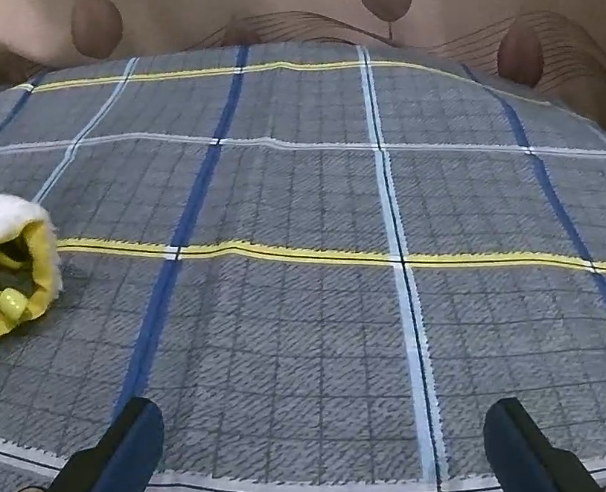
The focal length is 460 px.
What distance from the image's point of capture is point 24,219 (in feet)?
0.498

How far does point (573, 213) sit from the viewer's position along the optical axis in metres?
0.234

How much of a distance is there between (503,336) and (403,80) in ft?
0.792

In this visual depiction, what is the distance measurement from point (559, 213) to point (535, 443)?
19.5 cm

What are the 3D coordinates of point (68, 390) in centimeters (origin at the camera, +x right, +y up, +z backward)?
(-8.5, -5.1, -14.5)

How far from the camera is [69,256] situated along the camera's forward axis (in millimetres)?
201

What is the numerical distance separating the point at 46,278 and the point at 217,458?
0.100 m

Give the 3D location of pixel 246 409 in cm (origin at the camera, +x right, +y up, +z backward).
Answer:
(-1.9, -5.4, -14.4)

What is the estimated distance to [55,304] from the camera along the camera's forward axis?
0.578ft

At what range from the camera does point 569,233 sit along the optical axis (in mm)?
221

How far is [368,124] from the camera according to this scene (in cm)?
30.2

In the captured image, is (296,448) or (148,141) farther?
(148,141)

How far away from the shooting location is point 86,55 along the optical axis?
385 mm

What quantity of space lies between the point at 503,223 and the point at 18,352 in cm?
23.7

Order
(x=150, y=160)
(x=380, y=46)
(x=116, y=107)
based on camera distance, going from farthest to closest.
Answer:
(x=380, y=46) > (x=116, y=107) > (x=150, y=160)

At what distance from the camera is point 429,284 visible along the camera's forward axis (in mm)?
192

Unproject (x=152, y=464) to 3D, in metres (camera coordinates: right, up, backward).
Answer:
(-0.036, -0.050, -0.095)

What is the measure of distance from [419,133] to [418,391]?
7.64 inches

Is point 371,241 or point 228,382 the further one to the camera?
point 371,241

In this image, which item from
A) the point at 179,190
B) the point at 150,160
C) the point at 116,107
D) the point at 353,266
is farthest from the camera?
the point at 116,107

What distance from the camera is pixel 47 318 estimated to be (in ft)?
0.558

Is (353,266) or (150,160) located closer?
(353,266)

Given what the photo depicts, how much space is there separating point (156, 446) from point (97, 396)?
0.060 metres
